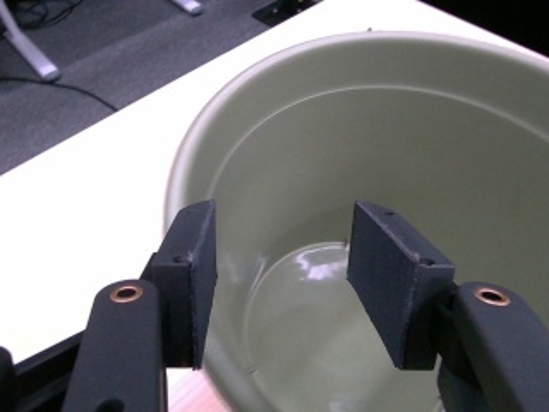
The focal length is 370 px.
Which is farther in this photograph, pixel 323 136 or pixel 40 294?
pixel 40 294

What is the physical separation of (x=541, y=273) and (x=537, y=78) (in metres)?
0.103

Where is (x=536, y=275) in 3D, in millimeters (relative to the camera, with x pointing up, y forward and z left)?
(-37, 206, -139)

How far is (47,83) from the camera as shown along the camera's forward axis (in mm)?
1478

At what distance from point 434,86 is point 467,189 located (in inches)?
2.51

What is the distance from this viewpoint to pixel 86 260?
334mm

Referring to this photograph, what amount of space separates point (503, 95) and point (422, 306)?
185 mm

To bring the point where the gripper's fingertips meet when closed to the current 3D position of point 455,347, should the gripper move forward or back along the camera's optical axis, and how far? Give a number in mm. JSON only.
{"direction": "back", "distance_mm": 43}

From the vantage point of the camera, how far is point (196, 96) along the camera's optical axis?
463 millimetres

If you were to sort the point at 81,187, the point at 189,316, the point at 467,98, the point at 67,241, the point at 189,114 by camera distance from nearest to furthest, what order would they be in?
the point at 189,316 < the point at 467,98 < the point at 67,241 < the point at 81,187 < the point at 189,114

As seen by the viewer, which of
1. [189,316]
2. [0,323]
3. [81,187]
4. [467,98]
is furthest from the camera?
[81,187]

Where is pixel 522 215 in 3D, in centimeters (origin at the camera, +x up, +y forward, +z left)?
(-0.5, 21.5, -13.8)

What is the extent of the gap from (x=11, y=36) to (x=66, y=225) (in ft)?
5.695

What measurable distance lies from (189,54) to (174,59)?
7.2 centimetres

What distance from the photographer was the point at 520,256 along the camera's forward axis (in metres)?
0.213

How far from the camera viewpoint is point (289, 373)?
8.87 inches

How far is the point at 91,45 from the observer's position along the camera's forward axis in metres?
1.624

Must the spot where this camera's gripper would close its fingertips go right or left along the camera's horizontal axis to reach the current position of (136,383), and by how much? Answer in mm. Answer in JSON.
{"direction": "left", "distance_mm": 21}

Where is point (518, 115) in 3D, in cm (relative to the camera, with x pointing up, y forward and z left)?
(5.0, 21.3, -13.5)

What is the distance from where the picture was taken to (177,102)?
456 mm

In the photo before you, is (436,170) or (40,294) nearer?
(436,170)

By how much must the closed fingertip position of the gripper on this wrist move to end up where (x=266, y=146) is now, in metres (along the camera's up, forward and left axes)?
(0.042, 0.101, 0.007)

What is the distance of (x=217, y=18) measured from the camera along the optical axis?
5.779 ft

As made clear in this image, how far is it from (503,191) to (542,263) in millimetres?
43

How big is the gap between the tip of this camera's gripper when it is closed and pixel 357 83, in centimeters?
14.1

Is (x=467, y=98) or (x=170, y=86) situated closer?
(x=467, y=98)

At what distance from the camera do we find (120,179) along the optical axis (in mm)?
387
